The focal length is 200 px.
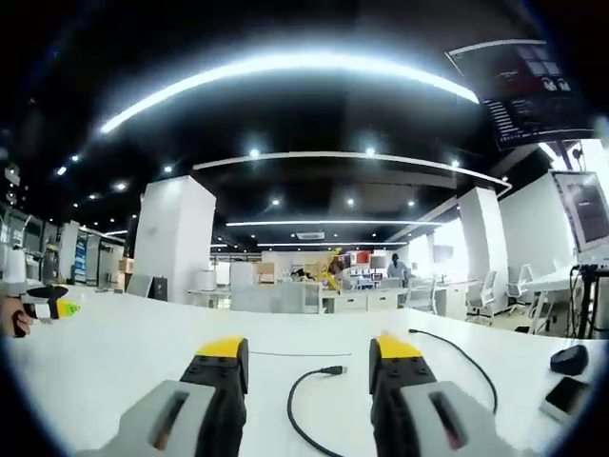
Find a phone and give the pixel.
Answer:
[564, 398]

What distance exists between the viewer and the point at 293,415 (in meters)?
0.19

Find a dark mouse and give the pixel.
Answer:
(569, 359)

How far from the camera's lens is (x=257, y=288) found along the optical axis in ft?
3.81

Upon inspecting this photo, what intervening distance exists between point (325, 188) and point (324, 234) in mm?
1737

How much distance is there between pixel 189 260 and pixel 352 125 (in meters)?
3.19

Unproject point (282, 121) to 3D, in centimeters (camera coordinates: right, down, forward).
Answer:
(-33.7, -163.2, 234.8)

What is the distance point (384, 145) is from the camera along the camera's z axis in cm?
271.3

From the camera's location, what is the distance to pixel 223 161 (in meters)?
2.81

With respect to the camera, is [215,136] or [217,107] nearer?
[217,107]

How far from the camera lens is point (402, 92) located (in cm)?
168.0

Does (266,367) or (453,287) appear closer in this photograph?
(266,367)

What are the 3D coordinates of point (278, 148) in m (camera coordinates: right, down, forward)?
(-0.455, -1.492, 2.915)

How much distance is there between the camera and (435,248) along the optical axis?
3.43 metres

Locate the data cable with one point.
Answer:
(290,405)

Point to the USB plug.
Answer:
[332, 369]

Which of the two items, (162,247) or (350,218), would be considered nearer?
(162,247)

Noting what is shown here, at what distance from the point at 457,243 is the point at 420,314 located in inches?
224.86

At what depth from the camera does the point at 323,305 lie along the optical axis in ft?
8.45

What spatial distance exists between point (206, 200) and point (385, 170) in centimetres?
337.0

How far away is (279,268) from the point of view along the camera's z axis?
18.480ft
